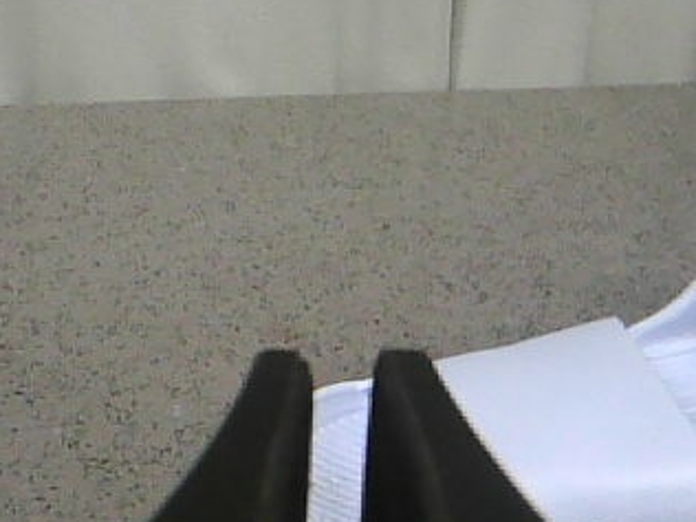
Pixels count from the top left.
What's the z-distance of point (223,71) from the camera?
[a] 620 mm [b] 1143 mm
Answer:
a
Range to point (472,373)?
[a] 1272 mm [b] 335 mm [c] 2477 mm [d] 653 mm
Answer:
b
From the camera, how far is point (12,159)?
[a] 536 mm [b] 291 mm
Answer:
a
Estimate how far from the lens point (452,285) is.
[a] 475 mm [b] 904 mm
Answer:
a
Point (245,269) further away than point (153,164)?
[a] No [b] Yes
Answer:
a
